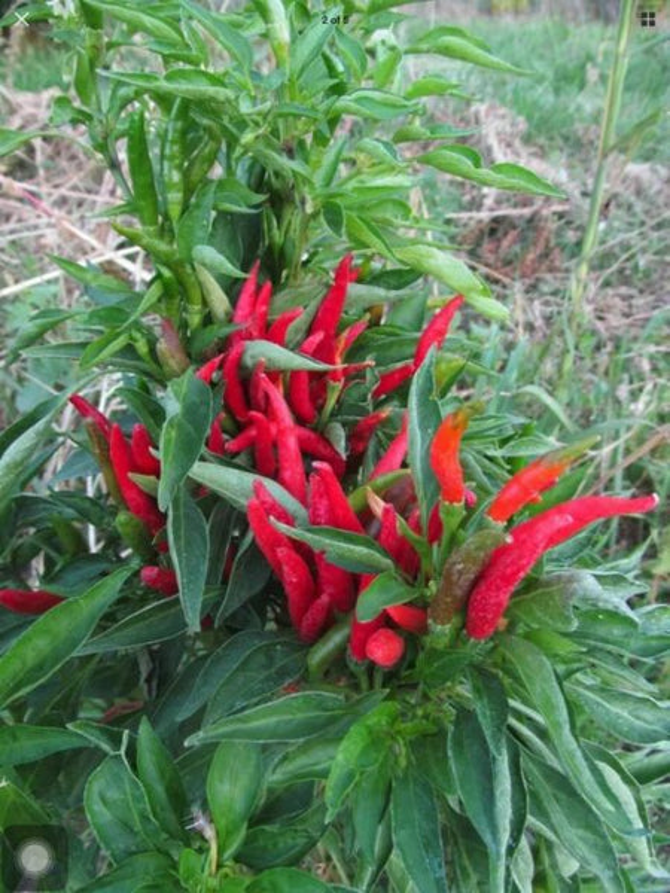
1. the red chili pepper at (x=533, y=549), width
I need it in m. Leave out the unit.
0.013
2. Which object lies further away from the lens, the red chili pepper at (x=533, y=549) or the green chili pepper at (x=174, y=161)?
green chili pepper
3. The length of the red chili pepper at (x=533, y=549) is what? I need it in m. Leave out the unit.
0.073
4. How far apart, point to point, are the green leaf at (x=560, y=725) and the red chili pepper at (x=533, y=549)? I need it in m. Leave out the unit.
0.058
